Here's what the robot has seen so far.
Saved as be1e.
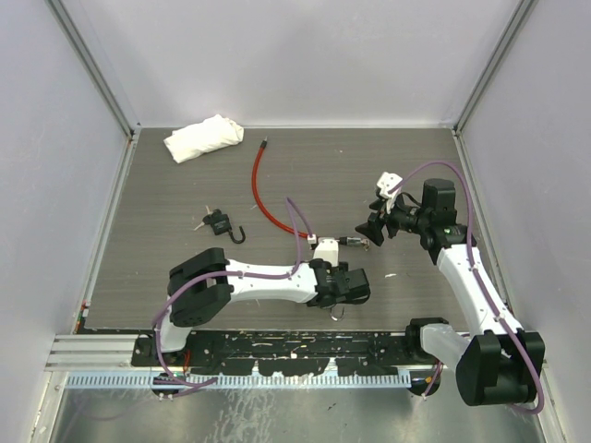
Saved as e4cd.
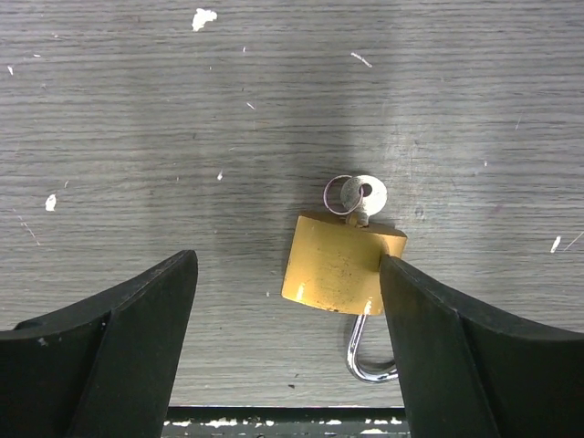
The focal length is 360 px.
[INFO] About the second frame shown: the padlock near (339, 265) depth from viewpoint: 149 millimetres
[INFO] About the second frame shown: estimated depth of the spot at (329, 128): 152 millimetres
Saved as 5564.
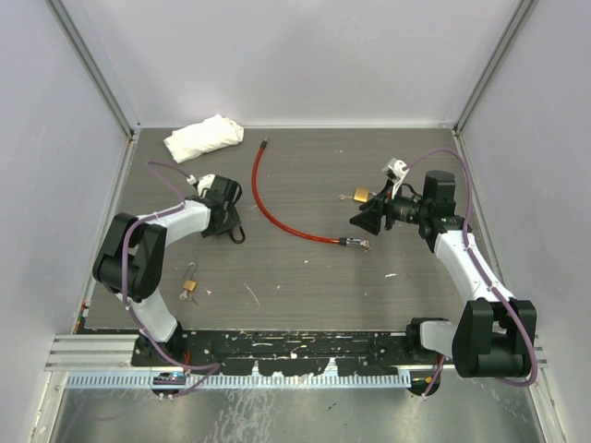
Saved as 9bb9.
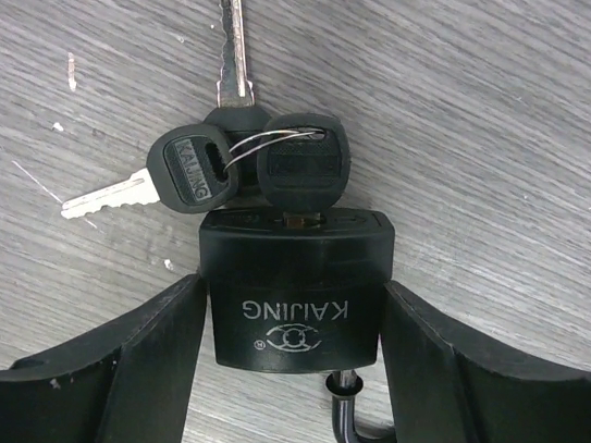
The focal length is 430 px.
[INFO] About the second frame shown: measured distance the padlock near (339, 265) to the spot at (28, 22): 158 millimetres
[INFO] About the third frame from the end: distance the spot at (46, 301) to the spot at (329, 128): 163 millimetres
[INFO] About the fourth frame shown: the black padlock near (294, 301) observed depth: 122 millimetres
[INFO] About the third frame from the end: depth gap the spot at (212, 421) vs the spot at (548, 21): 61 millimetres
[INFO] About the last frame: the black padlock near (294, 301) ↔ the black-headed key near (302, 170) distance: 37 millimetres
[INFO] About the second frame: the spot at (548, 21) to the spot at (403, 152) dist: 73 millimetres
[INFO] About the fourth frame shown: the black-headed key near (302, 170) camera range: 120 millimetres
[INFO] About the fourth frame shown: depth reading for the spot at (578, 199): 143 millimetres
